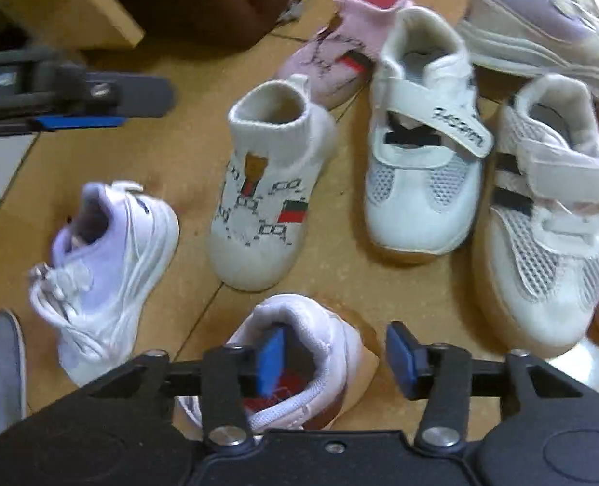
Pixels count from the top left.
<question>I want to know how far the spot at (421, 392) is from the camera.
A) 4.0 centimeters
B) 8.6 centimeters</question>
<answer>B)</answer>
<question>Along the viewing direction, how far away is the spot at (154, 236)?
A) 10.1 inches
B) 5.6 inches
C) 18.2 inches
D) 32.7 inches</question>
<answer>A)</answer>
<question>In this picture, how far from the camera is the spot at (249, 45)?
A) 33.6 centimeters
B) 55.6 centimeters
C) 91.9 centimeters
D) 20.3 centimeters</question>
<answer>A)</answer>
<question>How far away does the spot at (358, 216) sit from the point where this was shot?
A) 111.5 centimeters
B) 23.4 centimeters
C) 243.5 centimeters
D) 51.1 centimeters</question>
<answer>B)</answer>
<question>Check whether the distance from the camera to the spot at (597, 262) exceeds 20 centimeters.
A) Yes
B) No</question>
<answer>B)</answer>
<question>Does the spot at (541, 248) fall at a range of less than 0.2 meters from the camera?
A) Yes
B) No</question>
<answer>A)</answer>
